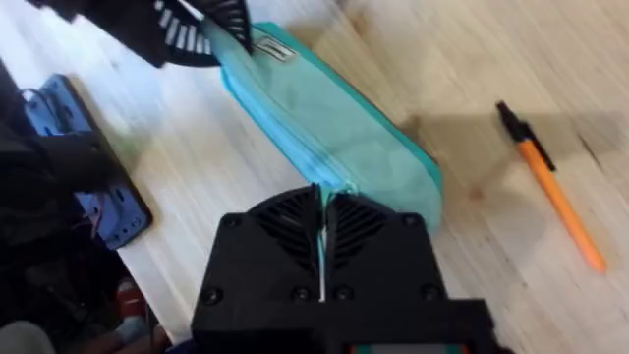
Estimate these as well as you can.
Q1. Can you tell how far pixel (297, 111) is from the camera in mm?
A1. 251

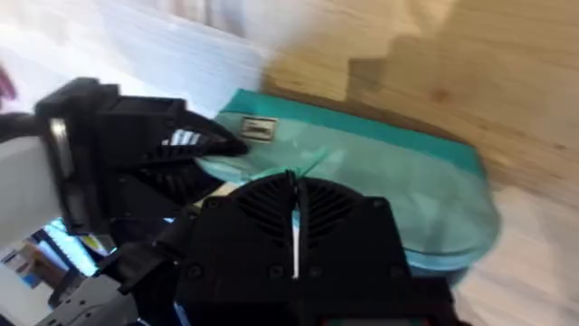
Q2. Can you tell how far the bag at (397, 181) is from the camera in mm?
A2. 226

